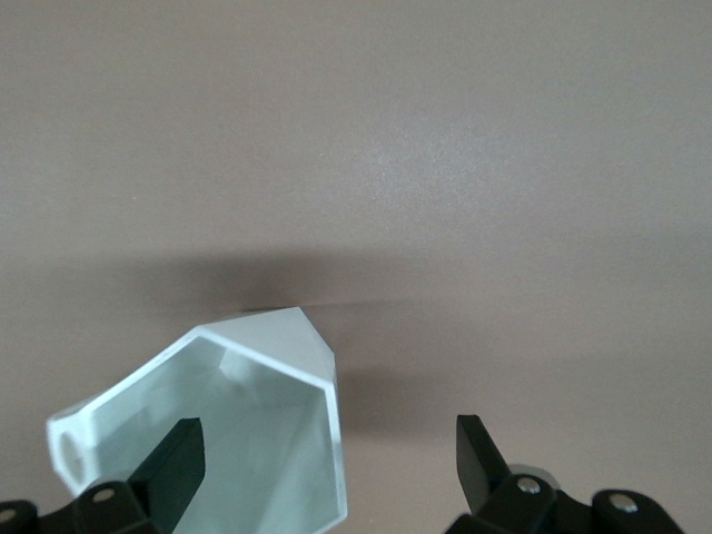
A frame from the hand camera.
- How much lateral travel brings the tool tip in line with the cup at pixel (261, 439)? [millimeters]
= 35 left
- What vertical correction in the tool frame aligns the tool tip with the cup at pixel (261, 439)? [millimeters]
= 26 down
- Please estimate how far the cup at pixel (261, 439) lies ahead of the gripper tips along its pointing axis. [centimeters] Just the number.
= 3.8
